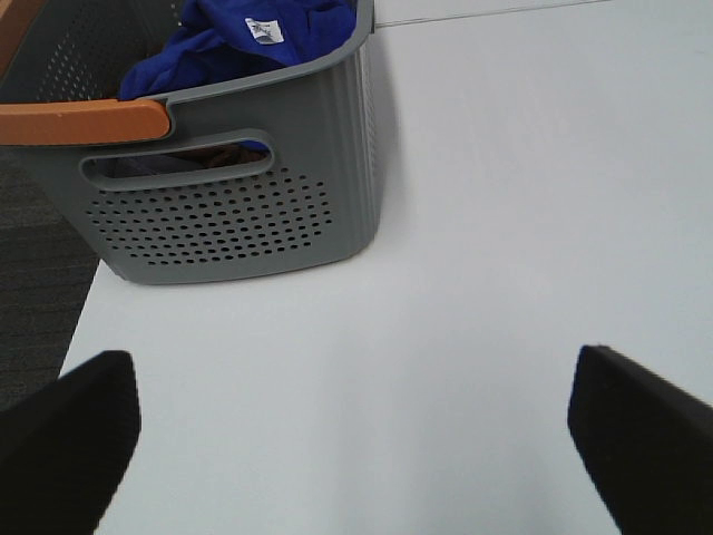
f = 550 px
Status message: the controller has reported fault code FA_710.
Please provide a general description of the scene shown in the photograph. A grey plastic basket with orange handles stands on a plain white surface and contains blue fabric. Two dark gripper fingers extend into view from the lower left and lower right. Much of the white surface is empty.
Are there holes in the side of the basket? Yes, there are.
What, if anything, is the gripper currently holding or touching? The gripper is not holding or touching anything.
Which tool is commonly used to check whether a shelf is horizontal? A spirit level
How much farther into the scene does the small white label at <264, 28> lie than the orange handle at <84, 120>? Answer in a sentence. My estimate is 23.8cm.
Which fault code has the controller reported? FA_710
